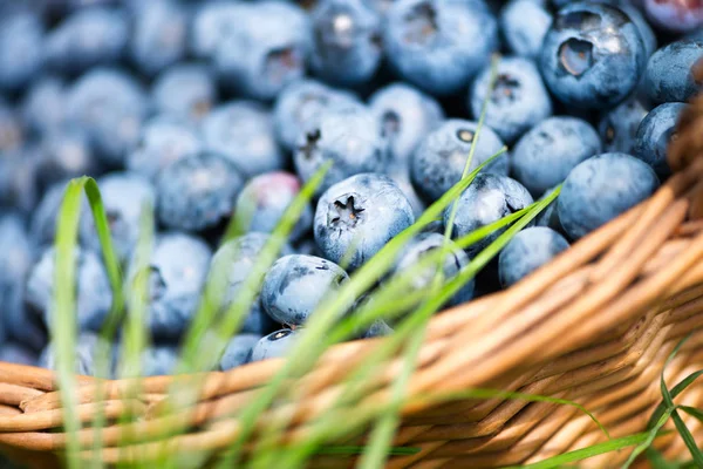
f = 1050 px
nearest to cam (the spot at pixel [346, 230]|the spot at pixel [88, 272]) - The spot at pixel [346, 230]
measured depth of the spot at pixel [190, 255] - 15 cm
distance from camera to the blueberry near [175, 281] - 15 cm
point-to-point distance the blueberry near [175, 281]–the spot at pixel [346, 230] - 3 cm
